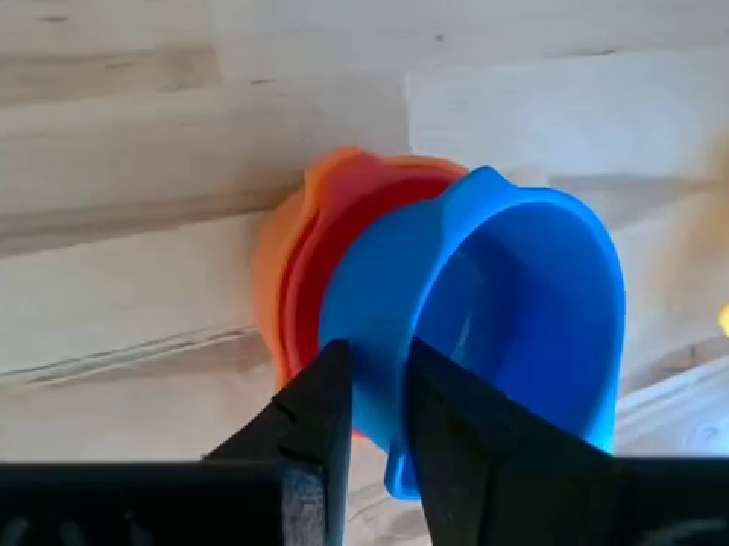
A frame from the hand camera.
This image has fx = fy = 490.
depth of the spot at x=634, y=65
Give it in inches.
approximately 9.4 in

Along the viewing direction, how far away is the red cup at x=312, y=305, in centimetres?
approximately 12.4 cm

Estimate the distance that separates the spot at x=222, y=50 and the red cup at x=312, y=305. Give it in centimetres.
approximately 9.6 cm

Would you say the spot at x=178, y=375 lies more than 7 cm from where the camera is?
yes

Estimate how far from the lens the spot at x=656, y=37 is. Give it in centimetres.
approximately 24.1 cm

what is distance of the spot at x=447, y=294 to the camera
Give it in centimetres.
approximately 14.2 cm

